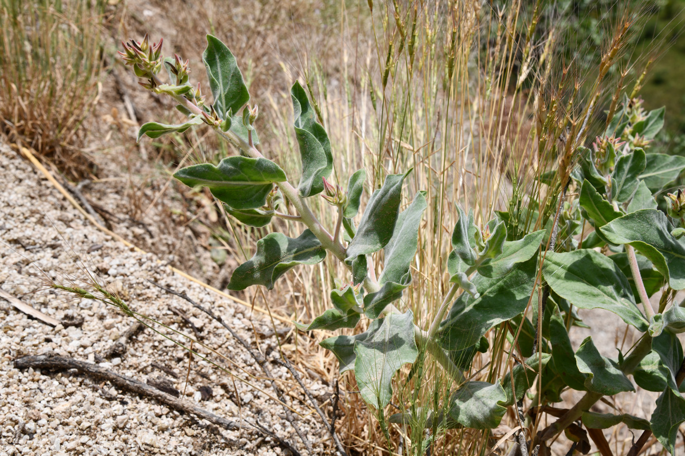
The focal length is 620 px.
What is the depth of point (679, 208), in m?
0.361
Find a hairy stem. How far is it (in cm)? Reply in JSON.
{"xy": [639, 282], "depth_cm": 37.5}
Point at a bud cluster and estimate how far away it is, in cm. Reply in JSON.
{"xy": [143, 56], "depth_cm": 29.5}
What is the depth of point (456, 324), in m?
0.363
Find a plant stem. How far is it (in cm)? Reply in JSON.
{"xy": [291, 196], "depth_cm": 34.1}
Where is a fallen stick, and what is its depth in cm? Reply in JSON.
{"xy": [121, 384], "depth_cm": 43.0}
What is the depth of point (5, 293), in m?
0.462
